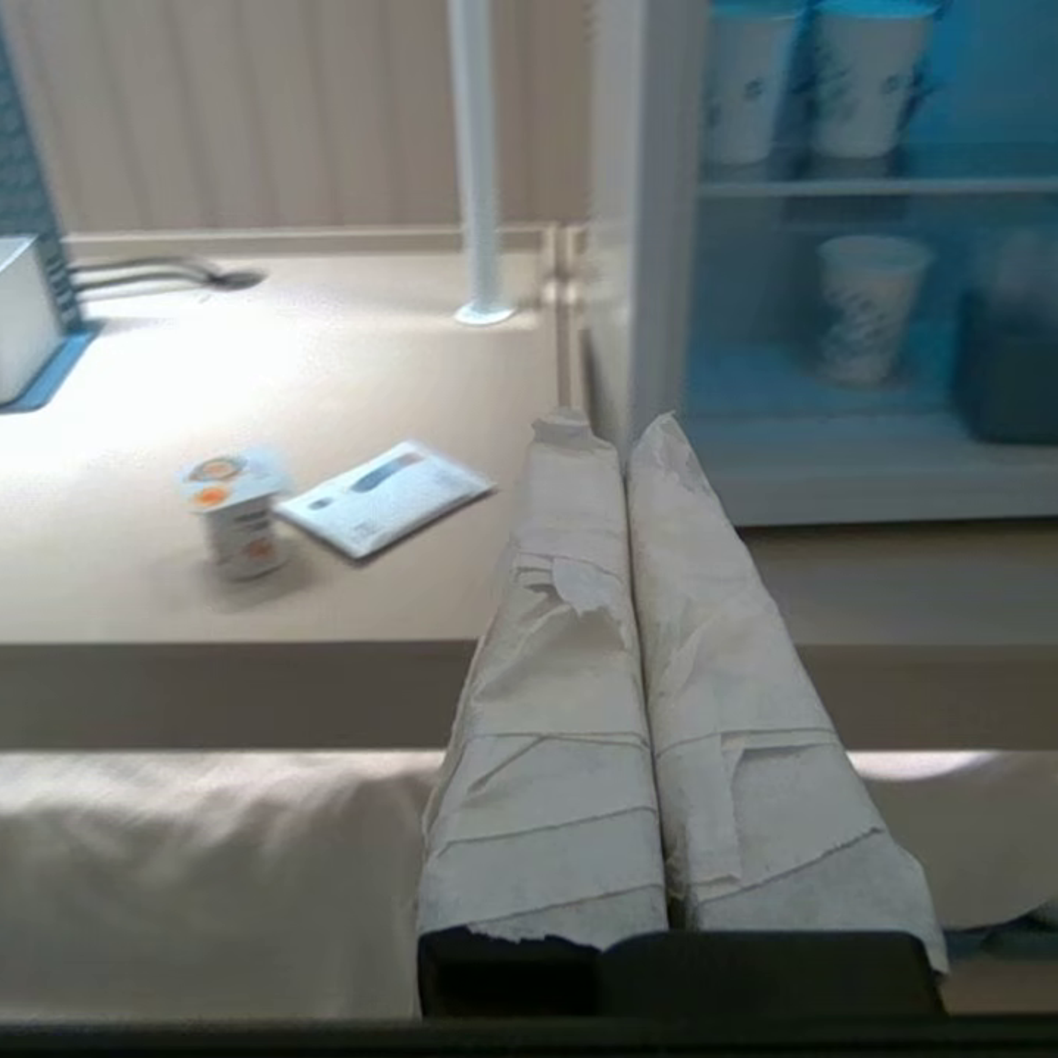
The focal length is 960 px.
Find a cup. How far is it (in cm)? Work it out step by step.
Position in the image: (857, 90)
Edges: (816, 77), (914, 80)
Apparent span = √((914 - 816)² + (80 - 77)²) = 98 px
Actual span ≈ 6.2 cm
Distance = focal length · actual span / apparent span = 960 · 6.2 / 98 = 60.7 cm
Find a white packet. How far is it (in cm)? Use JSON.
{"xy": [392, 495], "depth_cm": 67.8}
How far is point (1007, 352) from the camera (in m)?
0.582
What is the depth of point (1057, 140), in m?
0.677
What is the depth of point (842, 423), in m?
0.651
